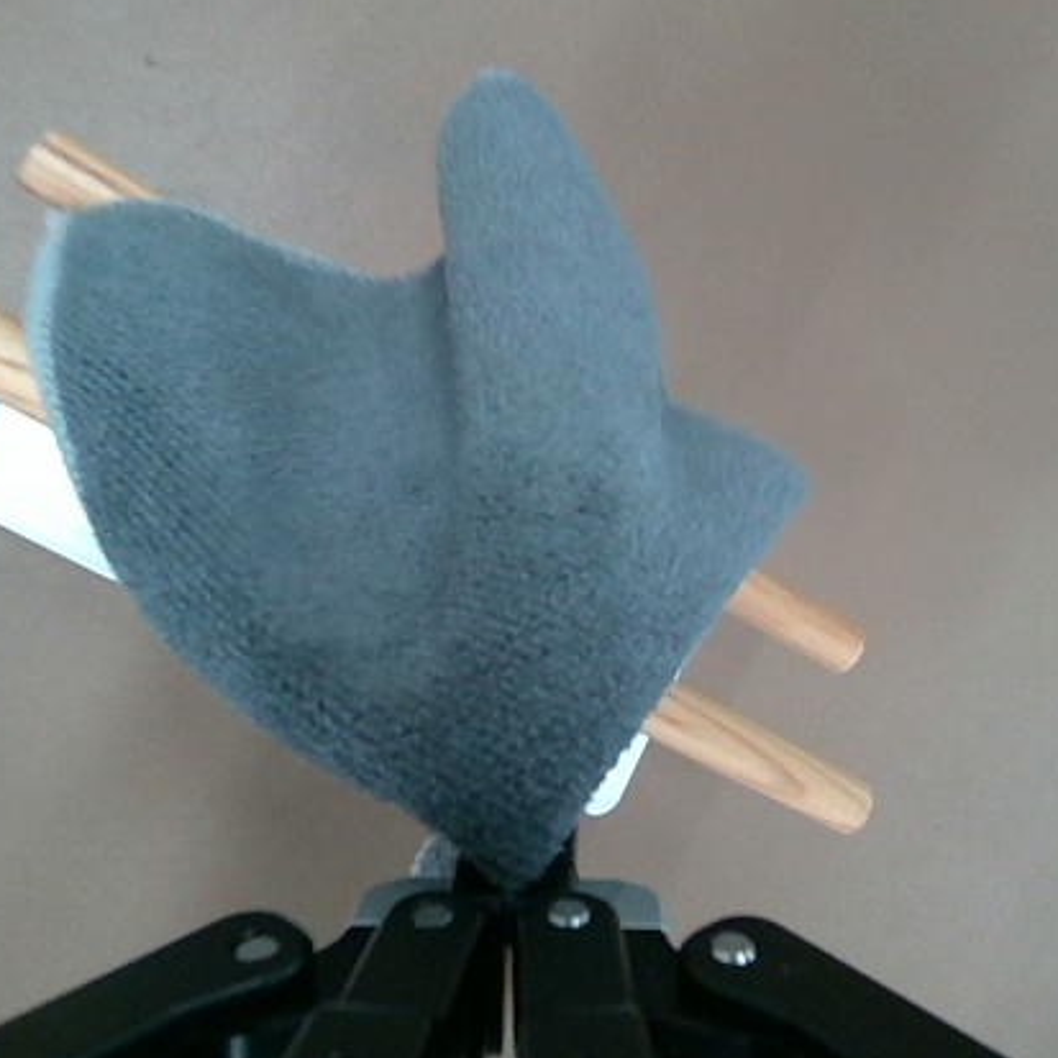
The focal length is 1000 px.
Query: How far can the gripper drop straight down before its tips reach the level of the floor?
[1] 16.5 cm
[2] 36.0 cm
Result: 1
